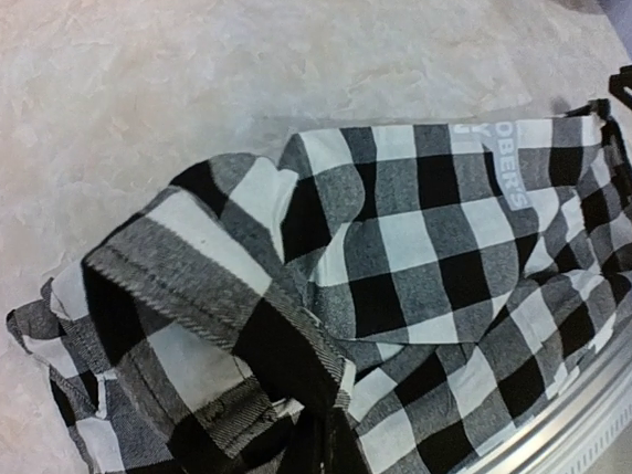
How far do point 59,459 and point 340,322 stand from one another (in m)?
0.231

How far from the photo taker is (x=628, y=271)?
12.86 inches

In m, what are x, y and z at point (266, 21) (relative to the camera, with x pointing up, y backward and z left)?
(0.177, -0.274, 0.041)

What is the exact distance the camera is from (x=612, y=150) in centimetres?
34.2

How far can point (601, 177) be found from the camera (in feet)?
1.056

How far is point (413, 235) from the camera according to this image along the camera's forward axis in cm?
25.4

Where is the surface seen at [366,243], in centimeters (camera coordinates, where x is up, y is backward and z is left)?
(-0.4, -24.5, -3.3)

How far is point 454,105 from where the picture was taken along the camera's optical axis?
30.4cm

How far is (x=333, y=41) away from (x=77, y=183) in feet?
0.750

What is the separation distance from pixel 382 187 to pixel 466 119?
12.5cm

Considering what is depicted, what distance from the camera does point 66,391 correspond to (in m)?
0.191

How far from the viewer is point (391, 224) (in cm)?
25.3

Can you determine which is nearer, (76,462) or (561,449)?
(76,462)

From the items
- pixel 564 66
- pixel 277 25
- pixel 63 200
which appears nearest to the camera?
pixel 63 200

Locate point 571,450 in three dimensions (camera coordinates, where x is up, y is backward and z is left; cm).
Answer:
(-22.9, -29.1, -27.0)

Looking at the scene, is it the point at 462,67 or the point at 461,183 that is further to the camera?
the point at 462,67

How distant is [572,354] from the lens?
26.9 cm

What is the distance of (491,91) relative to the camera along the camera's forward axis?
12.51 inches

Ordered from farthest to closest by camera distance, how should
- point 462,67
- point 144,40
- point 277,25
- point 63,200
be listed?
point 462,67
point 277,25
point 144,40
point 63,200

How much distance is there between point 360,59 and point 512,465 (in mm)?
390

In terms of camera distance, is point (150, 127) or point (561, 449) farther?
point (561, 449)

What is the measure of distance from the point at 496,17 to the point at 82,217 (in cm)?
44.8

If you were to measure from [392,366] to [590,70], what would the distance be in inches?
18.05
